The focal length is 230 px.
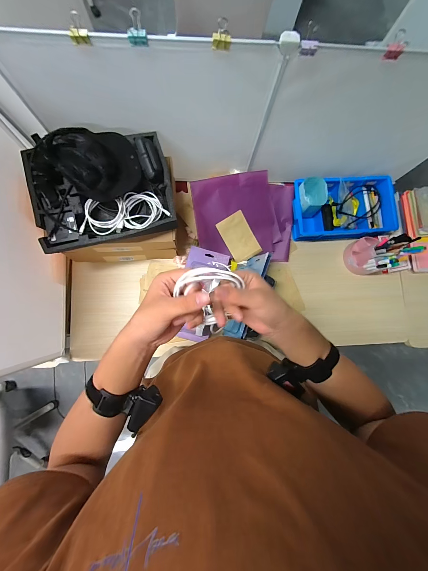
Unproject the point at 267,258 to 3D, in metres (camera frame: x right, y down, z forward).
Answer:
(0.164, -0.081, 0.713)

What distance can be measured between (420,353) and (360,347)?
39.7 cm

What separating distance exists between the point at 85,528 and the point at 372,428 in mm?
363

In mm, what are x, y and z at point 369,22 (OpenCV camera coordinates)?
(1071, -1816, 1611)

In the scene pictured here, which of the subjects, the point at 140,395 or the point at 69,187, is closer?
the point at 140,395

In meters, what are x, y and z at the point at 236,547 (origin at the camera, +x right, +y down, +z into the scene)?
(0.016, 0.193, 0.172)

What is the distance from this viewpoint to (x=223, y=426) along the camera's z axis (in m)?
0.285

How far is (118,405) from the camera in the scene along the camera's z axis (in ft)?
1.094

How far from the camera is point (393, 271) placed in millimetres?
847

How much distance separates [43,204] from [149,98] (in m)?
0.407

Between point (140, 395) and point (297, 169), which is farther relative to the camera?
point (297, 169)

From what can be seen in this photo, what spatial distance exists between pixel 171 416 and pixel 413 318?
4.736ft

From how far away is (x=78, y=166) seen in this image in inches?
22.59

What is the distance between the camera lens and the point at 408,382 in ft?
4.978

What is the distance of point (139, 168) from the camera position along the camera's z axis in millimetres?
604

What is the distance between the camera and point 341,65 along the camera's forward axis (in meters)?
0.510

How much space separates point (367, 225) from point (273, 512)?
0.884 m

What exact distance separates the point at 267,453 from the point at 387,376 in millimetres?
1608

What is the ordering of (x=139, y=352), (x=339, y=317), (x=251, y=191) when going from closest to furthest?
(x=139, y=352) < (x=251, y=191) < (x=339, y=317)

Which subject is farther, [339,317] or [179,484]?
[339,317]

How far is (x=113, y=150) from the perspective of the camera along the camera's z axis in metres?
0.579

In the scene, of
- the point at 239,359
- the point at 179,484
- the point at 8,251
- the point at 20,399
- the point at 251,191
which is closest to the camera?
the point at 179,484

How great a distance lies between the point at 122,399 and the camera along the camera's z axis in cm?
33.7
